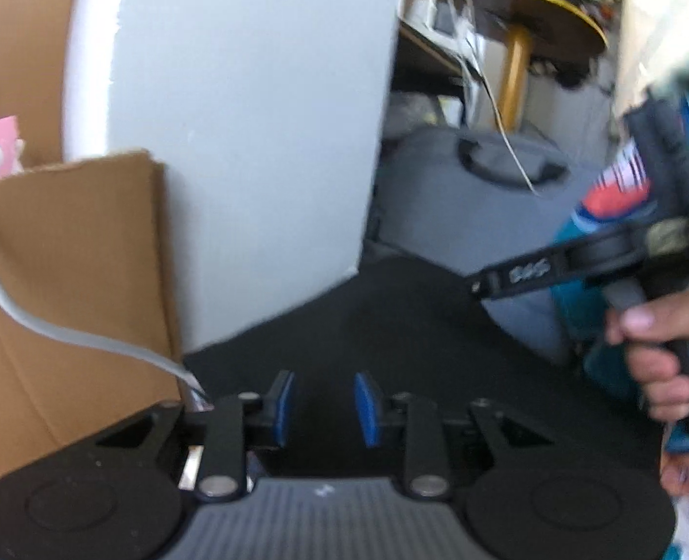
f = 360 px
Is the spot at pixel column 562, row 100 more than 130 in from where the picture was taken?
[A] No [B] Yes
[A]
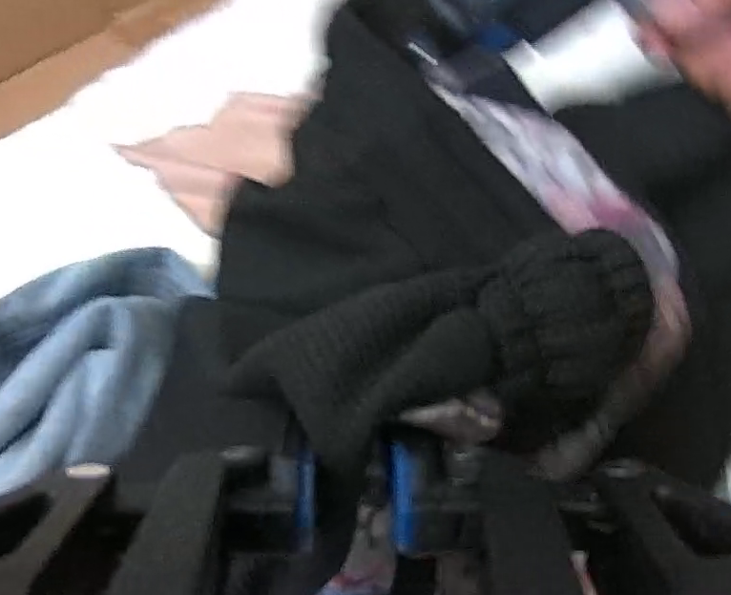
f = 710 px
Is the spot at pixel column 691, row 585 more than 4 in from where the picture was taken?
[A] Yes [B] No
[B]
